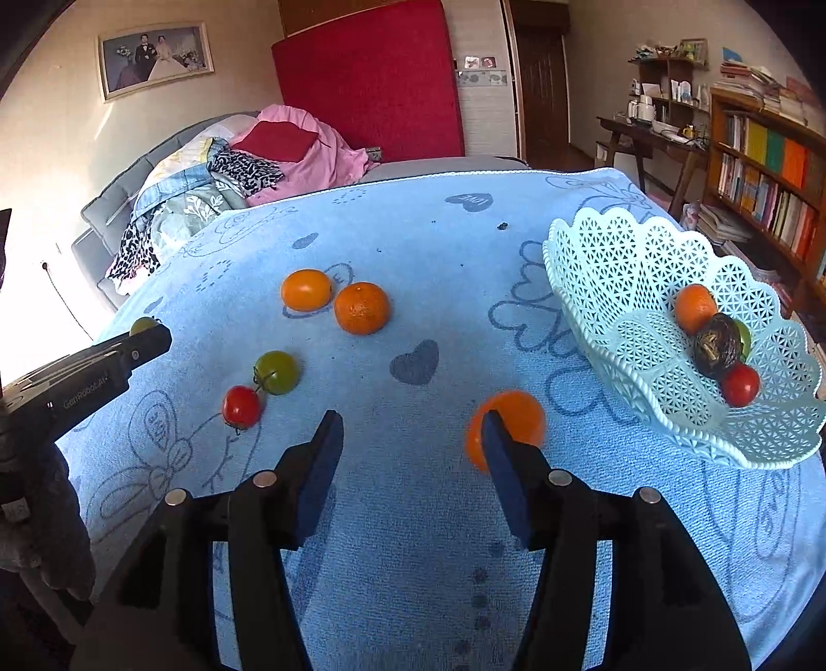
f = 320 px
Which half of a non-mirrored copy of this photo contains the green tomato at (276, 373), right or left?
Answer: left
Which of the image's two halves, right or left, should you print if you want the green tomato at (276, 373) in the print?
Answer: left
